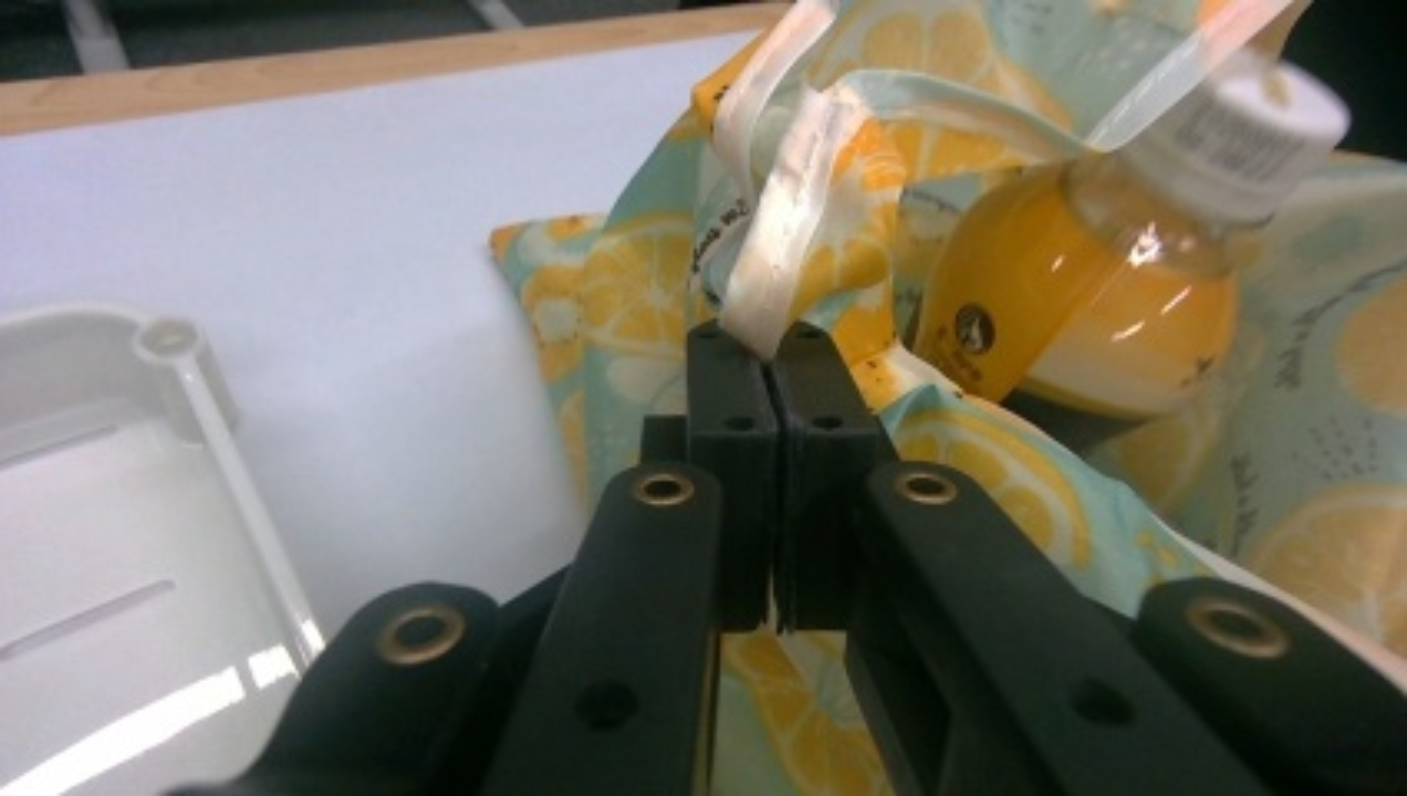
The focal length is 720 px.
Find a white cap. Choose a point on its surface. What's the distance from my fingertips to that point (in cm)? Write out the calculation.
Where the fingertips would meet: pixel (735, 367), depth ≈ 10.8 cm
White cap: pixel (1229, 150), depth ≈ 11.6 cm
Forward = object depth - fingertip depth = 11.6 - 10.8 = 0.8 cm
Right of the fingertips ≈ 8.0 cm
Down from the fingertips ≈ -3.5 cm
Distance = √(forward² + right² + down²) = √(0.8² + 8.0² + (-3.5)²) = 8.8 cm
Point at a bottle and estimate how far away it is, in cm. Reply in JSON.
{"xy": [1083, 280], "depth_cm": 13.3}
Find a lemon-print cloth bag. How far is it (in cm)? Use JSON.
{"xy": [841, 164], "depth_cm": 11.5}
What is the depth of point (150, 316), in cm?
19.2
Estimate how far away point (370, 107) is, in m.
0.330
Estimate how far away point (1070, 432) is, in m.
0.151
